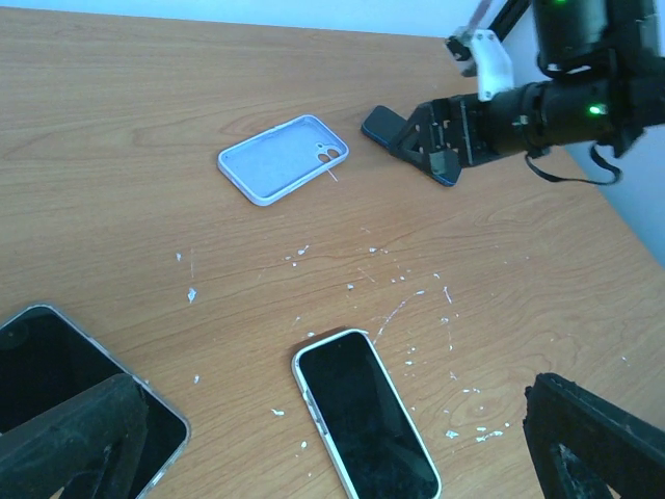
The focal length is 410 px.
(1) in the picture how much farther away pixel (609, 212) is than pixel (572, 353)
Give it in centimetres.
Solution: 18.9
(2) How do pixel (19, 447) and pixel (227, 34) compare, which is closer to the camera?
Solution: pixel (19, 447)
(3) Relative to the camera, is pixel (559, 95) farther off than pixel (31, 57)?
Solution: no
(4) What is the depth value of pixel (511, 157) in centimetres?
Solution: 63.6
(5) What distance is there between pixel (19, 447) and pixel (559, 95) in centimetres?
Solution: 37.6
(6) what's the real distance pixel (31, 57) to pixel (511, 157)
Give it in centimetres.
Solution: 63.5
